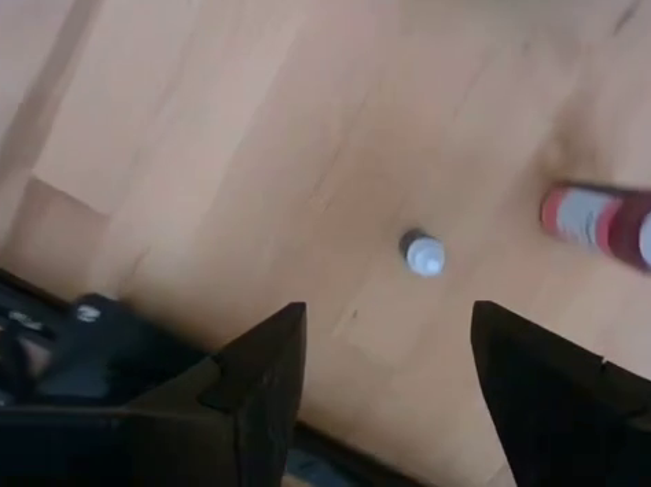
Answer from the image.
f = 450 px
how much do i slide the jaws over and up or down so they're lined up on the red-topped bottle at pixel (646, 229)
10.8 cm to the right, 0.4 cm up.
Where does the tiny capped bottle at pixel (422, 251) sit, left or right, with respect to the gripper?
Right.
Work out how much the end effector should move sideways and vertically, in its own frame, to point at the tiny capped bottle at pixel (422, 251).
3.5 cm to the right, 2.7 cm down.
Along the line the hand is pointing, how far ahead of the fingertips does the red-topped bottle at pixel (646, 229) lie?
Approx. 6.3 cm.
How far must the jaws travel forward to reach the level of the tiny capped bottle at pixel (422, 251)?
Approx. 11.9 cm.
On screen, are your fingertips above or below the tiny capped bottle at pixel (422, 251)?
Below.
